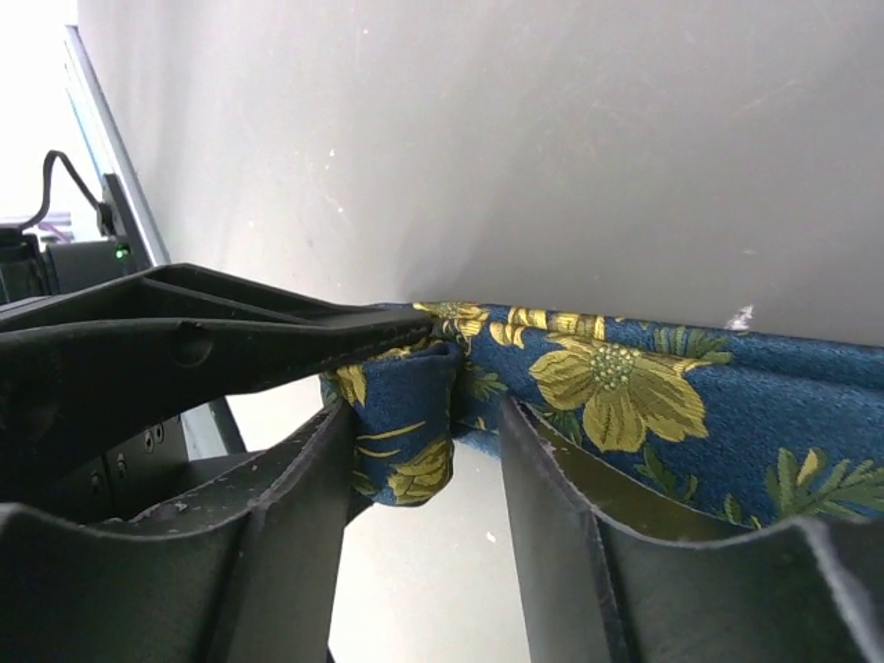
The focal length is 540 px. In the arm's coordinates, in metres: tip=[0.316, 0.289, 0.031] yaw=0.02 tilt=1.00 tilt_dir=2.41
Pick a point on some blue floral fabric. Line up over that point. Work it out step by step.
Blue floral fabric: at (756, 428)
Where the gripper would land: (463, 397)
Gap right in the image ≈ 0.077 m
Gap up in the image ≈ 0.019 m (measured in the arm's xy plane; from this camera angle, the point appears below the landing spot)
Image right, in the arm's axes = (cos(yaw), sin(yaw)) = (cos(0.02), sin(0.02)) = (1.000, 0.020)
Image up, in the arm's axes = (-sin(yaw), cos(yaw)) = (-0.020, 1.000)
Move = gap right × image right + gap up × image up = 0.077 × (1.000, 0.020) + 0.019 × (-0.020, 1.000) = (0.077, 0.021) m
Target = tip + move = (0.316, 0.289) + (0.077, 0.021) = (0.393, 0.310) m
Length of the move = √(0.077² + 0.021²) = 0.080 m
Lined up before the move (within 0.02 m)? 0.080 ≥ 0.02, so no
